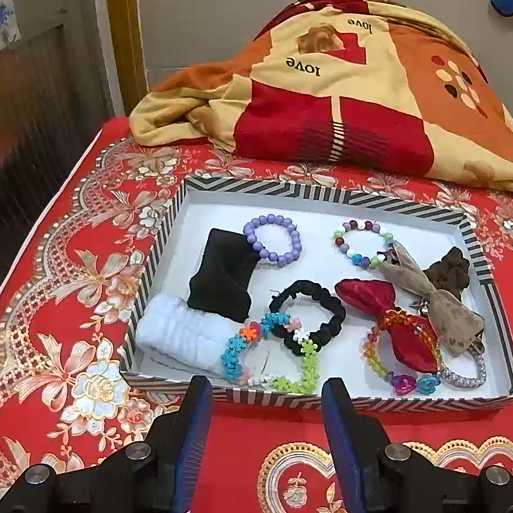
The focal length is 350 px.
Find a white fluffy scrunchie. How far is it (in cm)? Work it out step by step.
Location: (192, 337)
Edges: (175, 360), (197, 309)
Apparent size = sqrt((197 - 175)^2 + (360 - 309)^2) = 56 px
Physical size ≈ 4.0 cm
Distance from the camera = focal length * physical size / apparent size = 350 * 4.0 / 56 = 25.0 cm
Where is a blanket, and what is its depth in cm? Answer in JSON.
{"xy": [358, 79], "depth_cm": 43.0}
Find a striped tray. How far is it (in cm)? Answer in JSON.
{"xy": [504, 388], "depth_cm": 25.4}
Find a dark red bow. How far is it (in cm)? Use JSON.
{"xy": [373, 297], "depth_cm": 28.6}
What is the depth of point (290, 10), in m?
0.499
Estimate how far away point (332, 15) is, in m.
0.488
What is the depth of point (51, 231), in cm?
34.5
